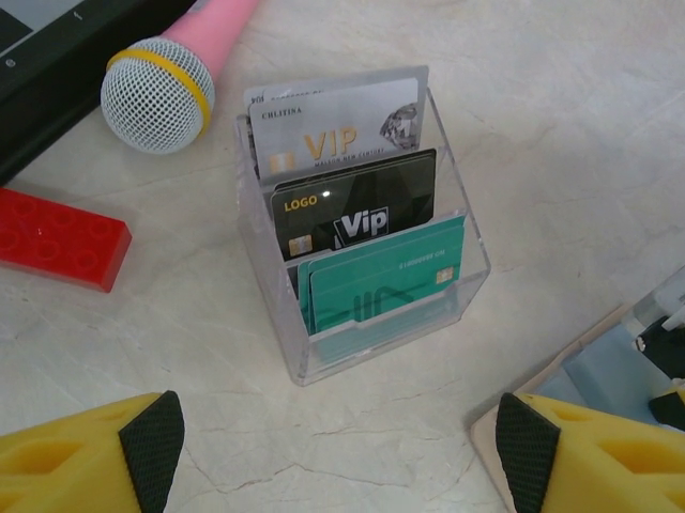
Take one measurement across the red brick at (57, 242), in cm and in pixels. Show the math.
True span ≈ 3.2 cm
Edges: (48, 275), (68, 206)
Apparent span = √((68 − 48)² + (275 − 206)²) = 72 px
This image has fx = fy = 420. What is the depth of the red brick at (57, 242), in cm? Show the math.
Depth = focal length × true span / apparent span = 420 × 3.2 / 72 = 18.7 cm
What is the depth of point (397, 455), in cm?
21.4
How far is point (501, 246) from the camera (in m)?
0.27
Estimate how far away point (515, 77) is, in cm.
33.0
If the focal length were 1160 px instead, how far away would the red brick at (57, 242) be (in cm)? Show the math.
Depth = focal length × true span / apparent span = 1160 × 3.2 / 72 = 51.6 cm
